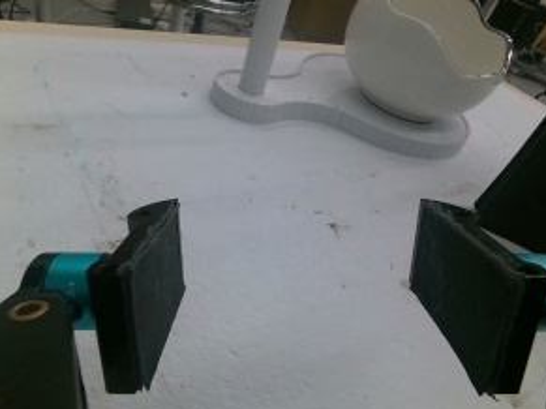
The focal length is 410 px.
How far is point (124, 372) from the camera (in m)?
0.077
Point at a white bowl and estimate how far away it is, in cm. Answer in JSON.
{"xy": [430, 57], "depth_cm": 29.2}
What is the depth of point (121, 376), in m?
0.078
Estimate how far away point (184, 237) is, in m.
0.200
